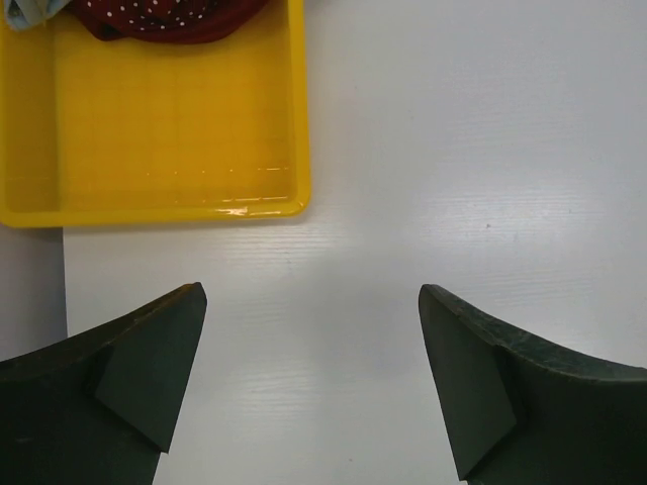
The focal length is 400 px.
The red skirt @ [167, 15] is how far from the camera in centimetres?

about 34.0 cm

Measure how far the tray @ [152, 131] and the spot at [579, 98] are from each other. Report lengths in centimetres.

about 40.7 cm

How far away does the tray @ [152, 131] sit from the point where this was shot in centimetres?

about 37.2 cm

